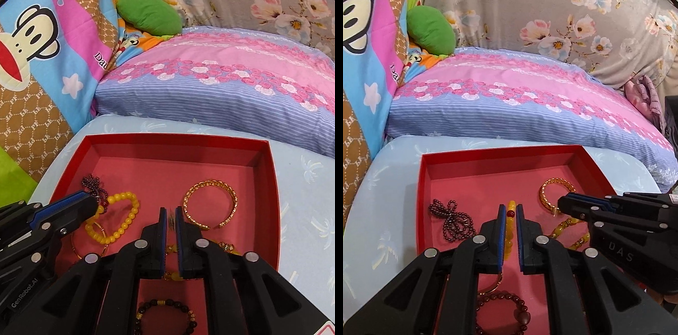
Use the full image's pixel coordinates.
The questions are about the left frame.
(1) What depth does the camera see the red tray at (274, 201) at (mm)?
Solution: The red tray at (274, 201) sits about 113 millimeters away.
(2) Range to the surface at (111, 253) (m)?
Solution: Maybe 0.156 meters.
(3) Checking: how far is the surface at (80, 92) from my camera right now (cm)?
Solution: Looks like 30.5 centimeters.
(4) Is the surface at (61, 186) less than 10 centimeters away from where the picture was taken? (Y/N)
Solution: N.
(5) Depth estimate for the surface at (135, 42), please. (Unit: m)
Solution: I'd estimate 0.452 meters.
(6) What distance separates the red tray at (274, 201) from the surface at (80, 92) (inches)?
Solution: Close to 16.1 inches.
